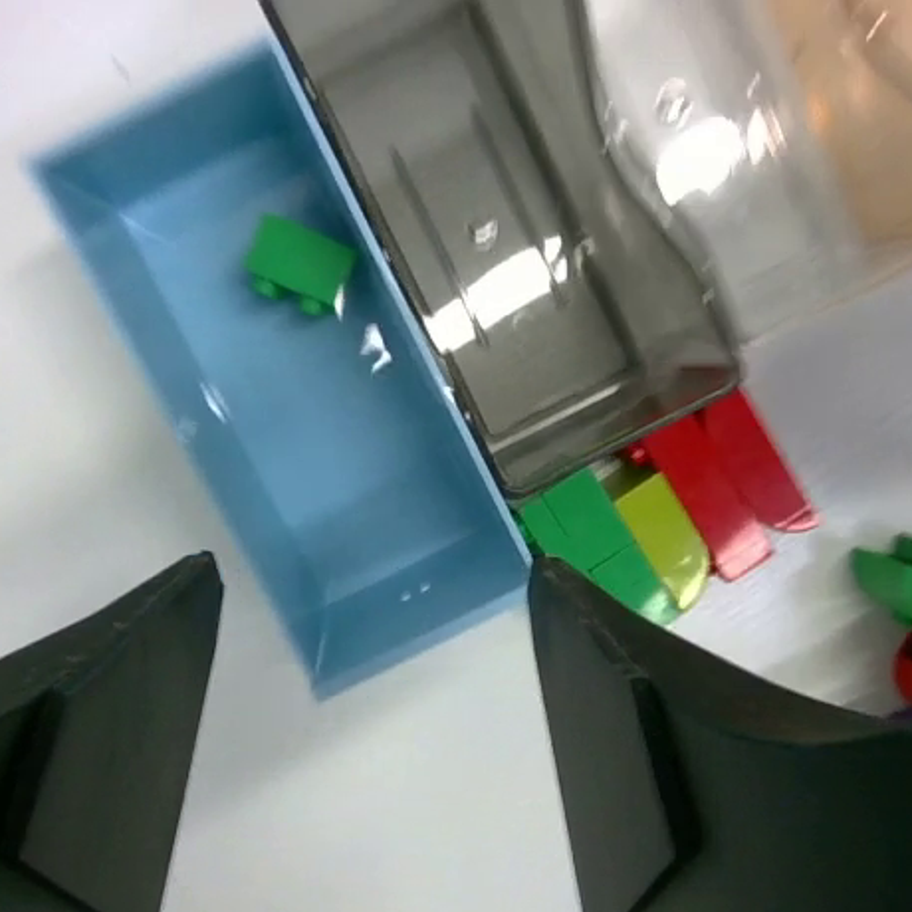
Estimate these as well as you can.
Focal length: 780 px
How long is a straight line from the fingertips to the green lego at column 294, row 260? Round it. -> 13 cm
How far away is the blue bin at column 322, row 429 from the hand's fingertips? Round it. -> 14 cm
